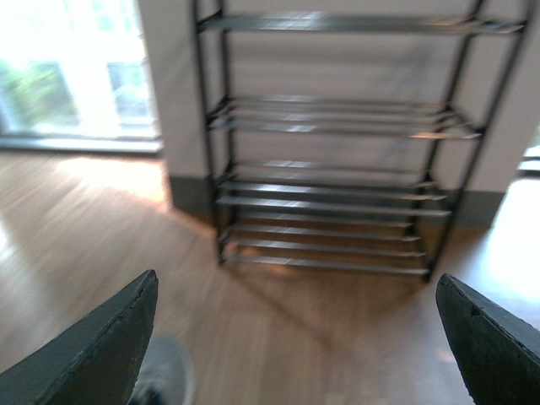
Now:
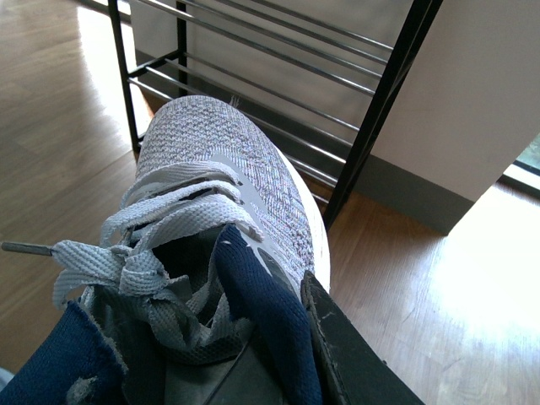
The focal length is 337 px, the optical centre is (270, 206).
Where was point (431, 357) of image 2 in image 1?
hidden
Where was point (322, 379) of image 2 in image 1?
on the gripper
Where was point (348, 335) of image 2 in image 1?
on the gripper
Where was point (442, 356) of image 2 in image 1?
hidden
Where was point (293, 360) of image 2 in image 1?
on the gripper
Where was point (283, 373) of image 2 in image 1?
on the gripper
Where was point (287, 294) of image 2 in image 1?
on the gripper
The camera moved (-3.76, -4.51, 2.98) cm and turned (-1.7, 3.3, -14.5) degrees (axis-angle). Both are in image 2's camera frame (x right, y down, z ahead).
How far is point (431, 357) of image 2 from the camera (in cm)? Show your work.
Match in image 1: hidden, so can't triangulate
Depth ≈ 61.4 cm
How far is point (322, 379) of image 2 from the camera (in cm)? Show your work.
Match in image 1: it moves with the camera, so can't triangulate
Depth ≈ 6.7 cm
